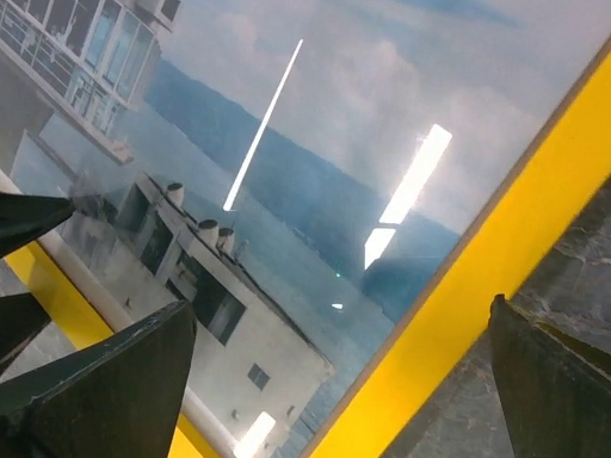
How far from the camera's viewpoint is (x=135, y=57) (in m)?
0.252

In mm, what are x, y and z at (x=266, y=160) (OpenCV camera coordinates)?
(-15, -28, 213)

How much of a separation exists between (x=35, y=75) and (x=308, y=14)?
176mm

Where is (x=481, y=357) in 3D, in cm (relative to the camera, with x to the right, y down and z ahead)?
(6.3, 4.6, 17.8)

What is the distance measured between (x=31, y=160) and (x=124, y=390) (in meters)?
0.239

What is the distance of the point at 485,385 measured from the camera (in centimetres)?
17.8

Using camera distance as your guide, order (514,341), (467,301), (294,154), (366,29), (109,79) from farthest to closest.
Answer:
(109,79)
(294,154)
(366,29)
(467,301)
(514,341)

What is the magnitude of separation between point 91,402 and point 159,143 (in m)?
0.173

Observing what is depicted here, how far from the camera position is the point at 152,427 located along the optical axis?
0.385 feet

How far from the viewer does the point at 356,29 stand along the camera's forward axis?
0.614 ft

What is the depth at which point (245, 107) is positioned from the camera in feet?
0.713

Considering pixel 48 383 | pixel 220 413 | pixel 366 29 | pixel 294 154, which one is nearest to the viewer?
pixel 48 383

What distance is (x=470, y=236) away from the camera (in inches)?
6.44

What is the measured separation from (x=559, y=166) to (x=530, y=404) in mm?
71

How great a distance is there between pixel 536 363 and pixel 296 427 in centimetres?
13.0

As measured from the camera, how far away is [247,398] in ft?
0.736

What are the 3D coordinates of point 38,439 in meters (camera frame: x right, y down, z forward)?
(-0.038, 0.030, 0.076)

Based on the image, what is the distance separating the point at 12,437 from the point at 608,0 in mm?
177

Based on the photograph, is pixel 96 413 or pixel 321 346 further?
pixel 321 346

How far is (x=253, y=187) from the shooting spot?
0.713 feet

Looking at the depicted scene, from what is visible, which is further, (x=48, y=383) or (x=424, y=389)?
(x=424, y=389)

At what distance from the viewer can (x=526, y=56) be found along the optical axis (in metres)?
0.157

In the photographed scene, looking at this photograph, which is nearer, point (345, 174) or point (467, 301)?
point (467, 301)
